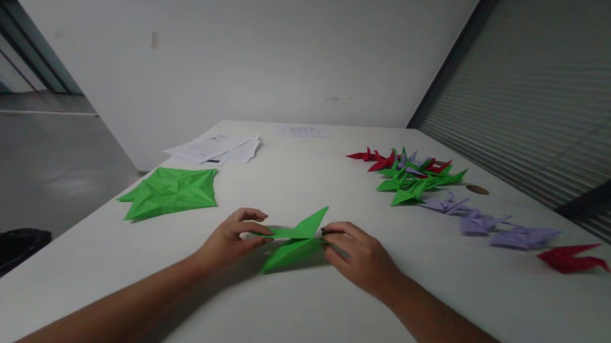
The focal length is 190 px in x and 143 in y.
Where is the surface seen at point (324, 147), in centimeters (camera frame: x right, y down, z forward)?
(7.6, -13.5, 79.8)

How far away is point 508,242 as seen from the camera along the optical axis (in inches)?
17.87

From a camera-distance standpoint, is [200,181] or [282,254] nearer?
[282,254]

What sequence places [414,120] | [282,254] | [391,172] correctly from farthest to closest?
[414,120] > [391,172] > [282,254]

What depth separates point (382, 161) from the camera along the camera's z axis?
0.689 metres

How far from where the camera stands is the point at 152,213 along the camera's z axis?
1.340 ft

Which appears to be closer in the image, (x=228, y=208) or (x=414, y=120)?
(x=228, y=208)

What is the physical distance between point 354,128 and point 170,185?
94.1cm

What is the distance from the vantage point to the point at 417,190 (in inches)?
21.07

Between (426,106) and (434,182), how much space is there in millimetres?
785

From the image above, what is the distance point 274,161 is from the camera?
2.178 ft

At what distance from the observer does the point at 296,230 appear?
1.190 feet

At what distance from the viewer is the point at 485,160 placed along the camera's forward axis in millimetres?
814

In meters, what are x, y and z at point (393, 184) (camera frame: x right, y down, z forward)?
(0.254, 0.050, 0.584)

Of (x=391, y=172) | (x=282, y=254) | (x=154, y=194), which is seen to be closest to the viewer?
(x=282, y=254)

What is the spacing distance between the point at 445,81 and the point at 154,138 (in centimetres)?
168.1

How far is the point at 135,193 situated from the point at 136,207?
0.068 meters

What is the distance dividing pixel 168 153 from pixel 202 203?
386 mm

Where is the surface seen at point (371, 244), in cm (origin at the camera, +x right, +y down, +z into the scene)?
(9.6, 14.2, 29.7)

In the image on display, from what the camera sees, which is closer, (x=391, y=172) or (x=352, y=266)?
(x=352, y=266)

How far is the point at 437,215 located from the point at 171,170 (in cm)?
76.8

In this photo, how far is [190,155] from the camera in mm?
664

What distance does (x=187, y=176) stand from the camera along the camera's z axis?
0.536m
